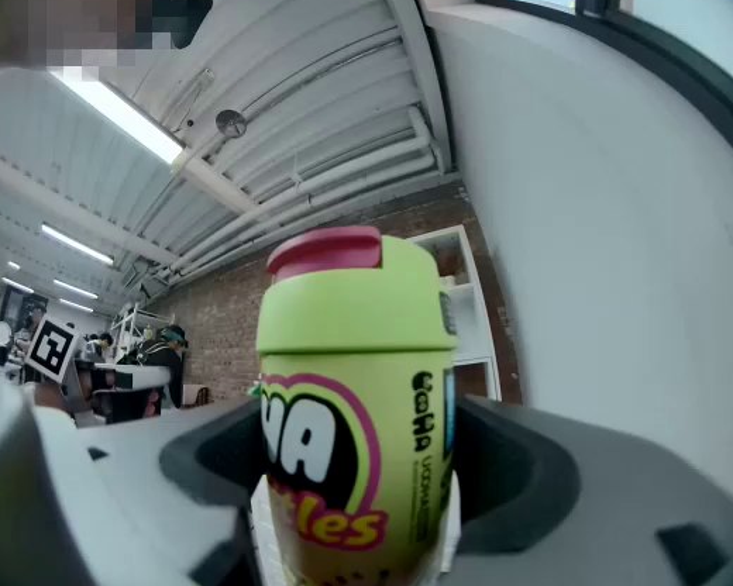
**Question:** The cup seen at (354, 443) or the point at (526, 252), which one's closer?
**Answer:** the cup seen at (354, 443)

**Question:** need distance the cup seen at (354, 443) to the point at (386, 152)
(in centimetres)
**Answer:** 152.7cm

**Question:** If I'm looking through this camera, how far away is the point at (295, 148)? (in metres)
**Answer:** 1.525m

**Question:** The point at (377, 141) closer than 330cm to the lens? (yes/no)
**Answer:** yes

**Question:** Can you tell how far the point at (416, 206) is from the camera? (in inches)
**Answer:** 62.4in

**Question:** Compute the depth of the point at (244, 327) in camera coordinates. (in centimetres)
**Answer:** 190.7cm

